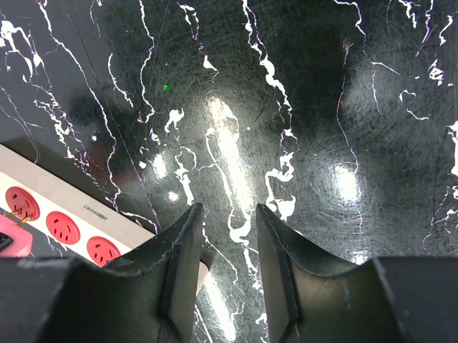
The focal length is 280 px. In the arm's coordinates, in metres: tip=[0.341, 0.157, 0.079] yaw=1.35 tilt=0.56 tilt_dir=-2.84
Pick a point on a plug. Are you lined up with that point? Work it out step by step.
Plug: at (13, 238)
Spot straight below the gripper: (257, 166)
Gap right in the image ≈ -0.189 m
Gap up in the image ≈ -0.059 m
Image right, in the arm's axes = (cos(yaw), sin(yaw)) = (cos(1.35), sin(1.35)) = (0.219, 0.976)
Image up, in the arm's axes = (-sin(yaw), cos(yaw)) = (-0.976, 0.219)
Move = gap right · image right + gap up · image up = -0.189 · (0.219, 0.976) + (-0.059) · (-0.976, 0.219) = (0.016, -0.197) m
Target = tip + move = (0.341, 0.157) + (0.016, -0.197) = (0.357, -0.040) m
Length of the move = √(0.016² + (-0.197)²) = 0.198 m
Lined up (within 0.02 m)? 0.198 ≥ 0.02, so no
